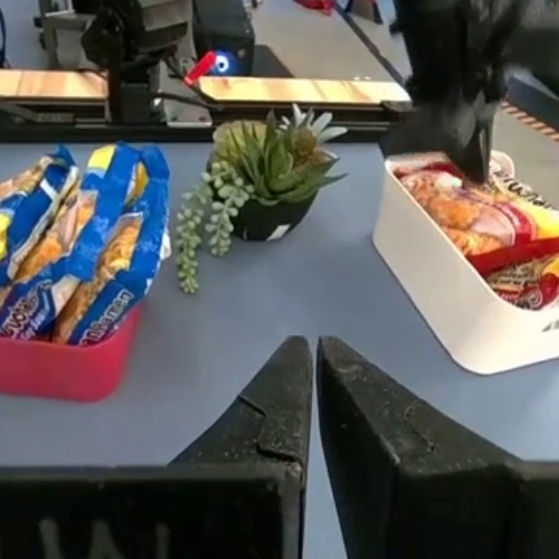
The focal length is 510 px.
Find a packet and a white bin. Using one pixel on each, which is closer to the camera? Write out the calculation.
Packet: pixel (107, 295), depth: about 26.6 cm
White bin: pixel (497, 336), depth: about 35.3 cm
Compare the depths: 26.6 < 35.3
Closer: packet
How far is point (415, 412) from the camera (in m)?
0.071
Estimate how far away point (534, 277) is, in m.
0.353
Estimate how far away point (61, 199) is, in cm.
29.6
